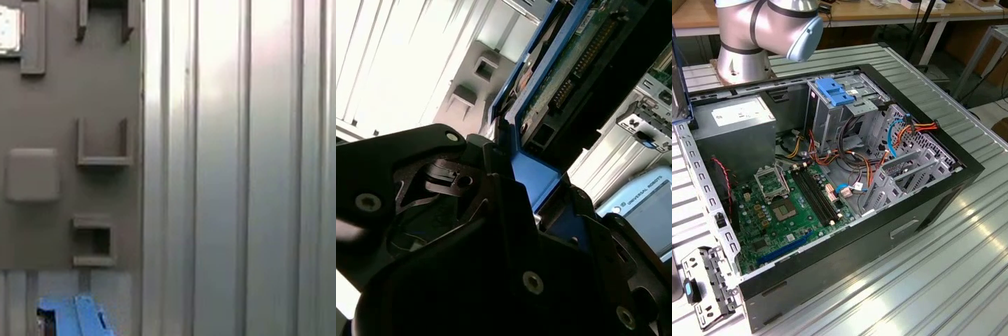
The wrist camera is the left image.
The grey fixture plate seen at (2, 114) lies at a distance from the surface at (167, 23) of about 5.6 in.
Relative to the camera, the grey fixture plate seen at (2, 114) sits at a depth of 17.9 in.
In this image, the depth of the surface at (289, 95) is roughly 19.9 in.
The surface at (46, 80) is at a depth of 18.2 in.
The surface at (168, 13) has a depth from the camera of 19.3 in.
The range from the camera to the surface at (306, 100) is 19.9 in.
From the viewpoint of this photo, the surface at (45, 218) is 18.2 in away.
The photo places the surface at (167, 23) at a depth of 19.3 in.
